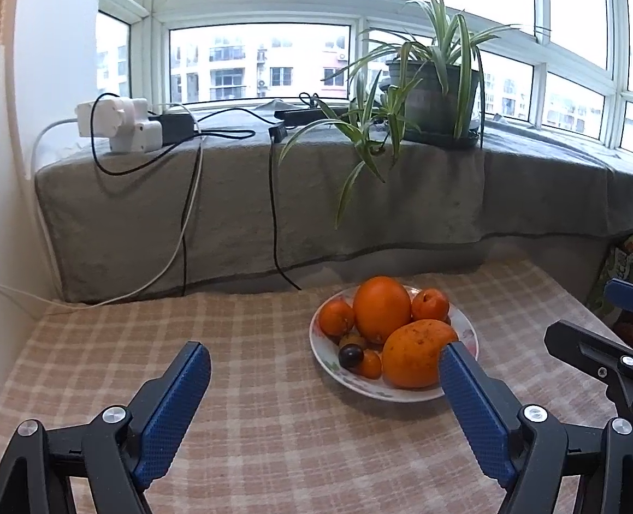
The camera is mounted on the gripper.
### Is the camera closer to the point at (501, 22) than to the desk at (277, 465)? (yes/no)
No

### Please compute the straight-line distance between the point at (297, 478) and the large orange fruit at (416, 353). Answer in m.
0.145

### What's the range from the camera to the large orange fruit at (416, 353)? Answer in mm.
271

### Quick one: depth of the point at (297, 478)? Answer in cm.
22.6

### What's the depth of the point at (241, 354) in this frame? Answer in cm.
35.1

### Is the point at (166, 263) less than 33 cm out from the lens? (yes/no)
No

